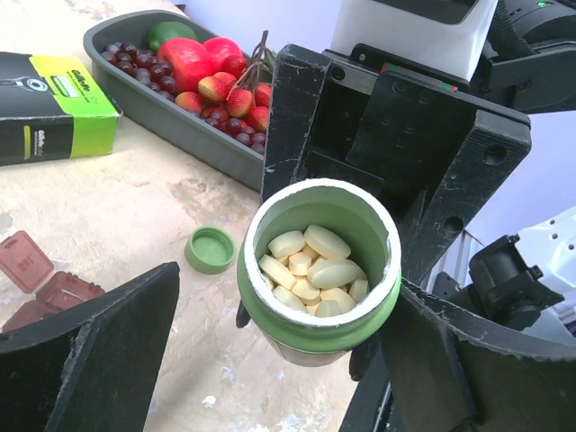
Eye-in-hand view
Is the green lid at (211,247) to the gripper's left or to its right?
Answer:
Left, judging by the image.
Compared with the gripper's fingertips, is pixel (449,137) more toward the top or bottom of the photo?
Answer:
Pixel (449,137) is closer to the top edge than the gripper's fingertips.
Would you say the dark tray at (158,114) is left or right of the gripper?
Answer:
It's left for the dark tray at (158,114).
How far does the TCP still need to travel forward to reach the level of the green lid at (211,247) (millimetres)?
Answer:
Approximately 143 millimetres.
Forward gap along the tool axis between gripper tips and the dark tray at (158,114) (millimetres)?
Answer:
Roughly 288 millimetres.
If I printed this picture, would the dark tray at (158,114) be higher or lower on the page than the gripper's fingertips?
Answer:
In the picture, the dark tray at (158,114) appears higher than the gripper's fingertips.
